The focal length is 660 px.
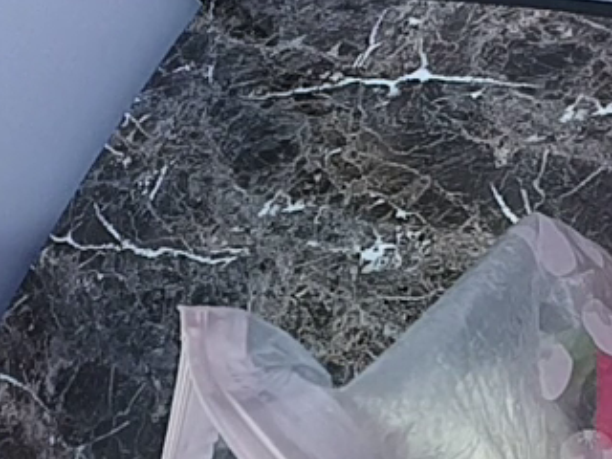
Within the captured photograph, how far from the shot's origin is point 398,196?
1.558 ft

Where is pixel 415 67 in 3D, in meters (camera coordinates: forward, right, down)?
(0.528, 0.091, -0.134)

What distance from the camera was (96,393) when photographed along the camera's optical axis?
1.772ft

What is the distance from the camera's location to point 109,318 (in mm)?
576

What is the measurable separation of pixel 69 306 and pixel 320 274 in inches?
11.16

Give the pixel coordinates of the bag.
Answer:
(599, 410)

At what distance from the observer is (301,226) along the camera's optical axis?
50.9cm

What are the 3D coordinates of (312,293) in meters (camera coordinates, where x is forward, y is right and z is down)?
(0.473, 0.005, 0.046)

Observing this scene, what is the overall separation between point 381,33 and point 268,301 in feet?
0.858

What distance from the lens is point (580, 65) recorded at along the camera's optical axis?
1.457 ft

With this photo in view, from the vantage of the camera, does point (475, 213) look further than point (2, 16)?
No

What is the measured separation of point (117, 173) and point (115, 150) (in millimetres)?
39

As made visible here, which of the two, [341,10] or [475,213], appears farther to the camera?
[341,10]

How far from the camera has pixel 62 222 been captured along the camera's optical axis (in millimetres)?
691

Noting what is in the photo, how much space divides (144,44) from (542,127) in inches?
20.80

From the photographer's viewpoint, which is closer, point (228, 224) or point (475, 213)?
point (475, 213)

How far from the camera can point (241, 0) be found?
72.1 centimetres

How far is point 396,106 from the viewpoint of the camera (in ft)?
1.703
